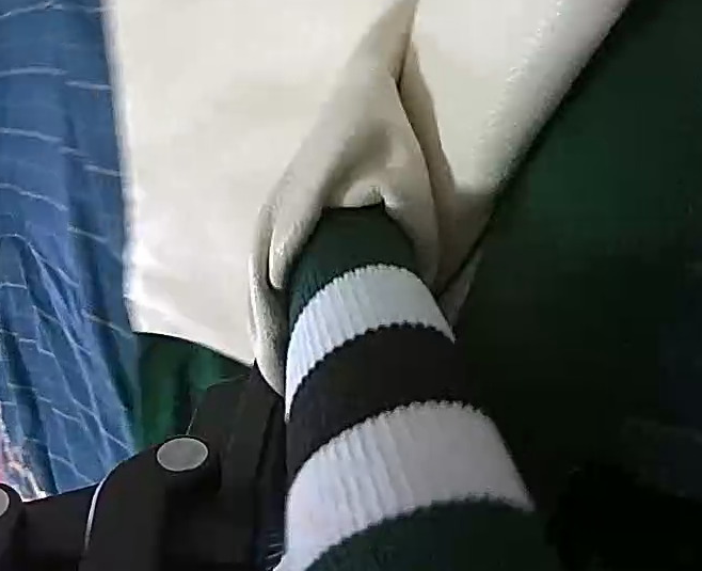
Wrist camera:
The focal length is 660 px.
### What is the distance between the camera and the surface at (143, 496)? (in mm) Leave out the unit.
77

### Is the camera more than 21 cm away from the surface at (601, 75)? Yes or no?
No.

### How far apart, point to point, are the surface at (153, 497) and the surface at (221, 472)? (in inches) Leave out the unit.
0.4

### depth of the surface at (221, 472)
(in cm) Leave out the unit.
8.5

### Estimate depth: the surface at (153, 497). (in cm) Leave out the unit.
7.6

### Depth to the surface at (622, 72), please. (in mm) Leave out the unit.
114

